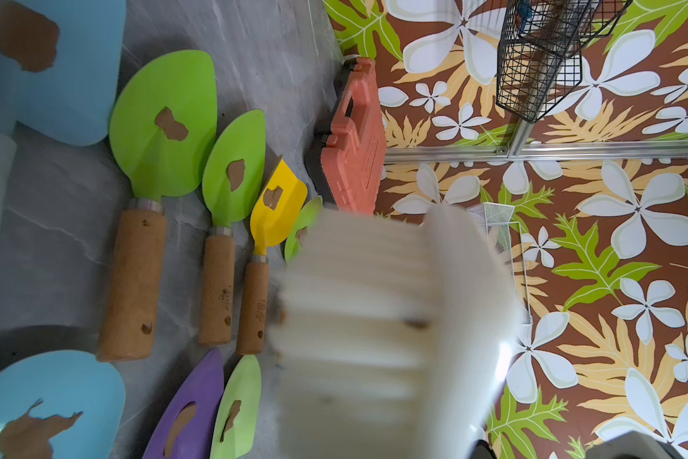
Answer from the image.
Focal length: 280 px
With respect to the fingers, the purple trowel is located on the left.
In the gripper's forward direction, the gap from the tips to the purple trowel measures 6.3 centimeters.
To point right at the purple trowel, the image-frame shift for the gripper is down.
